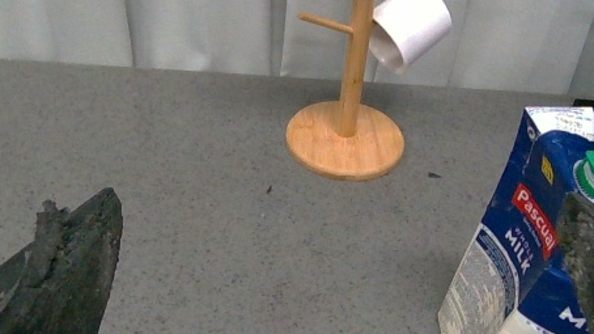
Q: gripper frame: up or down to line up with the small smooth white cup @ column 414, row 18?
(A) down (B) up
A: A
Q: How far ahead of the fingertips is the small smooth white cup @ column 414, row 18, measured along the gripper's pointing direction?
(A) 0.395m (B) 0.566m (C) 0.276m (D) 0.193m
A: A
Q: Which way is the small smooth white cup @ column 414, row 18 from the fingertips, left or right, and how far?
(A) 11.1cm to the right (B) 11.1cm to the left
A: A
